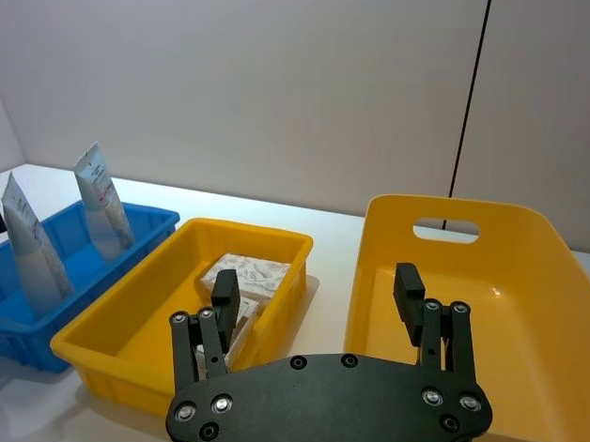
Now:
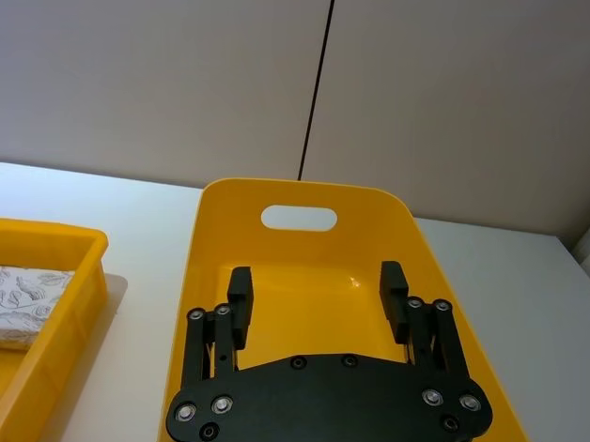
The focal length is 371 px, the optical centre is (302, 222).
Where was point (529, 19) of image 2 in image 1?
out of view
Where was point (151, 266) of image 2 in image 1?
[334, 272]
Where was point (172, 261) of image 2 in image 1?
[349, 270]
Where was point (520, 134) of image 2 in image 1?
out of view
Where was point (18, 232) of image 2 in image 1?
[257, 235]
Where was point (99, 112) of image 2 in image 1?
[300, 165]
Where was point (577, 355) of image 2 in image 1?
out of view
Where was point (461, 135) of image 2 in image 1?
out of view
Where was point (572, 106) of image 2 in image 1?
out of view
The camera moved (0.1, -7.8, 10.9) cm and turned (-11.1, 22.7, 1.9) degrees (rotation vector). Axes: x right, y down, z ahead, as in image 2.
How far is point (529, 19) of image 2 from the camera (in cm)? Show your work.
Same point in image 1: out of view, so can't triangulate
Depth ≈ 38.9 cm
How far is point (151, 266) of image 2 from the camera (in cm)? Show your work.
Same point in image 1: (334, 272)
Lens distortion: small
With the camera's turn undone = (334, 272) rotated by (11.1, -22.7, -1.9) degrees = (183, 201)
Parallax in y = 201 − 266 = -65 px
Pixels from centre = 201 − 222 = -21 px
Depth = (focal length × move down − pixels from centre × move ahead) ÷ parallax = (371 × (-7.8) − (-21) × 10.9) ÷ (-65) = (-2893.8 − (-228.9)) ÷ (-65) = -2664.9 ÷ (-65) = 41.0 cm
